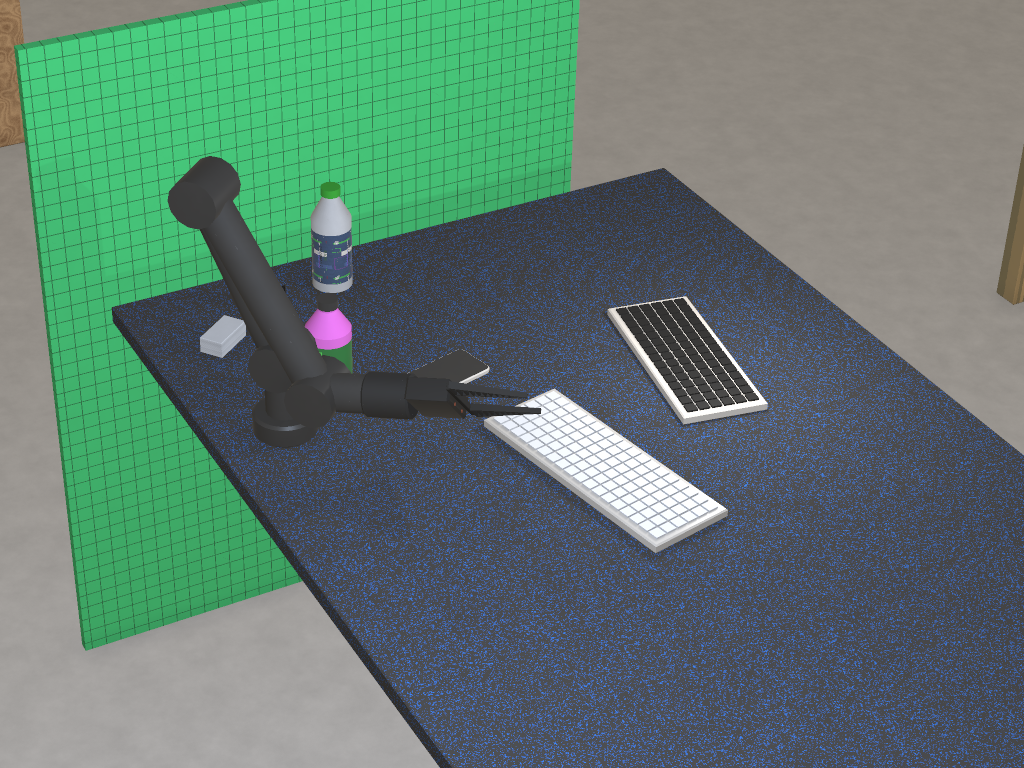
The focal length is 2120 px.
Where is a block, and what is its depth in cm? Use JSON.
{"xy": [222, 336], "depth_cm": 311.4}
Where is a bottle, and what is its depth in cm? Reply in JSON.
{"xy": [331, 241], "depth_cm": 321.9}
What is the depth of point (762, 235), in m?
5.321
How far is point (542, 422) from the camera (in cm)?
297.2
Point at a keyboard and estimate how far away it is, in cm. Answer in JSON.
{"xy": [686, 360], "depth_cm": 311.2}
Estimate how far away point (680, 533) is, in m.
2.780
